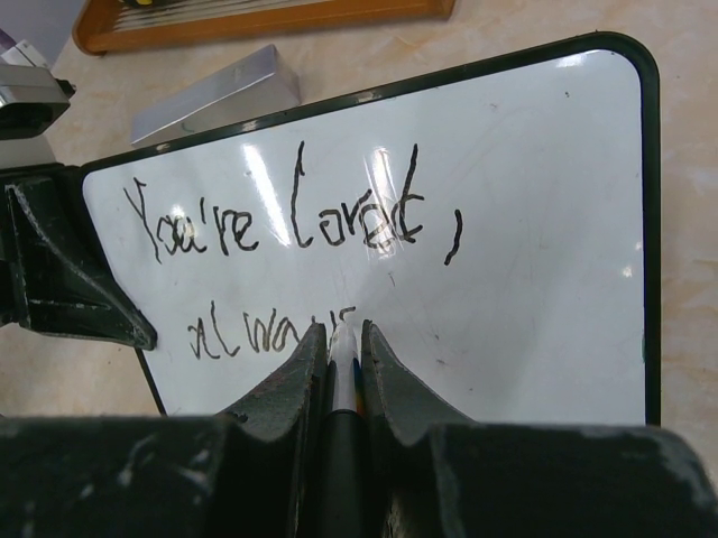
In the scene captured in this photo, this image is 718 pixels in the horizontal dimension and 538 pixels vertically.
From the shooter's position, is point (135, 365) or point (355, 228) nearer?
point (355, 228)

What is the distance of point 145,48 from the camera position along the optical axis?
1.791 ft

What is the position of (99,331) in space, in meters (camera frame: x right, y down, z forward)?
(-0.170, 0.038, 0.285)

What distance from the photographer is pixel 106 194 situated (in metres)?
0.256

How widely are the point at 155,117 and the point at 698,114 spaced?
43.7 centimetres

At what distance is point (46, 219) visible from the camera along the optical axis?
0.256 m

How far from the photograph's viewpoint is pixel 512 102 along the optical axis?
165mm

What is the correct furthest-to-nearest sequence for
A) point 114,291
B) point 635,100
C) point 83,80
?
1. point 83,80
2. point 114,291
3. point 635,100

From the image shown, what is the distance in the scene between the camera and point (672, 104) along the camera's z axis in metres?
0.277

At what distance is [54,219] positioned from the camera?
26.0cm

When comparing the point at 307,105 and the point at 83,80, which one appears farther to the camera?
the point at 83,80

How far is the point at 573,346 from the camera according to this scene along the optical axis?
0.188 meters

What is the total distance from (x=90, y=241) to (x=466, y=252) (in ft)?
0.765

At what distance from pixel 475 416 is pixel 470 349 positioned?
0.123 feet

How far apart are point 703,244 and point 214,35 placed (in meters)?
0.479

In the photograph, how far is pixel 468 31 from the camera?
35.8 cm

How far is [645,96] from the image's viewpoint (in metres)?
0.150

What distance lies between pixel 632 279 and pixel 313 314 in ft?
0.478

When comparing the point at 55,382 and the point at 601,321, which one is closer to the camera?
the point at 601,321

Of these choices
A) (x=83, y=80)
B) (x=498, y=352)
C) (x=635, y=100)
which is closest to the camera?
(x=635, y=100)

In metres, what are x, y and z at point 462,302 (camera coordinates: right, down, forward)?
(0.047, 0.013, 0.199)

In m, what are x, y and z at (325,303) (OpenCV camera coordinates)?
(-0.017, 0.016, 0.226)

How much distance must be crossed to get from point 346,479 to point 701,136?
1.006 feet
